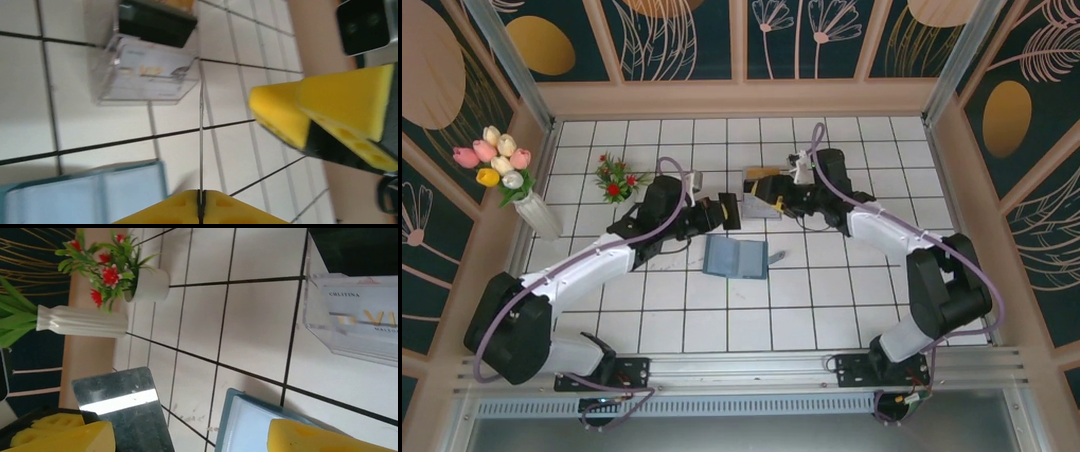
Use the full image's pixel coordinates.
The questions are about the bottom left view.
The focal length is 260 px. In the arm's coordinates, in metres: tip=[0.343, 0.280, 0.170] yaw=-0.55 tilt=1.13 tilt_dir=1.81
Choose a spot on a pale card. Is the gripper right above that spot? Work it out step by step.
Pale card: at (362, 312)
Where the gripper would land: (385, 414)
Error right in the image ≈ 0.012 m (measured in the arm's xy plane; from this camera angle, the point appears left of the landing spot)
Error up in the image ≈ 0.061 m
Image right, in the arm's axes = (cos(yaw), sin(yaw)) = (cos(-0.55), sin(-0.55)) = (0.853, -0.523)
Image up, in the arm's axes = (-sin(yaw), cos(yaw)) = (0.523, 0.853)
Move = error right × image right + error up × image up = 0.012 × (0.853, -0.523) + 0.061 × (0.523, 0.853) = (0.042, 0.046) m
Target = tip + move = (0.343, 0.280) + (0.042, 0.046) = (0.385, 0.326) m
Length of the move = √(0.042² + 0.046²) = 0.062 m
Lined up (within 0.02 m)? 0.062 ≥ 0.02, so no
